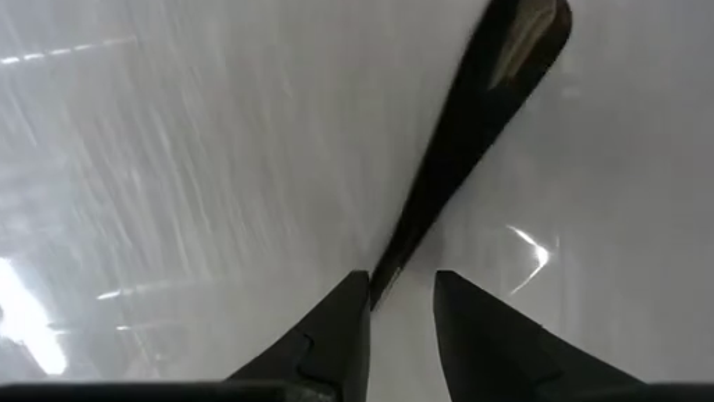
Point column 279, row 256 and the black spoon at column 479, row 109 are 5.9cm apart.
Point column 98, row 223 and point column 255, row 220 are 4.0cm apart.
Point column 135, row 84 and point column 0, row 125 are 3.5cm apart.
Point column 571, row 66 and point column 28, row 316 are 15.3cm apart.
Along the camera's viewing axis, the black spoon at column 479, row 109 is 9.6cm out.
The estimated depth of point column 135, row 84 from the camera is 9.7cm.
